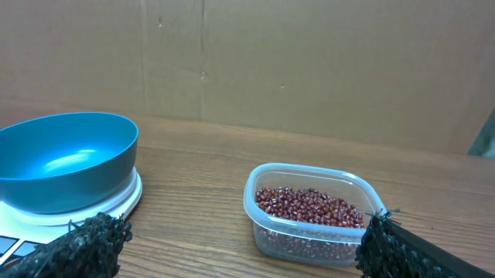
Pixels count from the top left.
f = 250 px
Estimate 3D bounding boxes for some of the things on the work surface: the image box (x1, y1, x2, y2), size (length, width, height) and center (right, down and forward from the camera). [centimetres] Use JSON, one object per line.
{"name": "clear plastic container", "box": [244, 163, 387, 266], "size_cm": [15.3, 11.3, 7.1], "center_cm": [7.2, 9.6, 30.5]}

